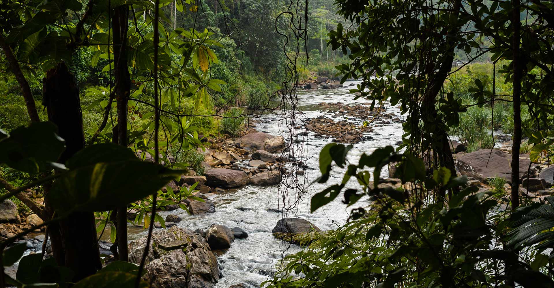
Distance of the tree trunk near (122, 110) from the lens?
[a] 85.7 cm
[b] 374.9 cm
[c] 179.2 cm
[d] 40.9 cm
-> [b] 374.9 cm
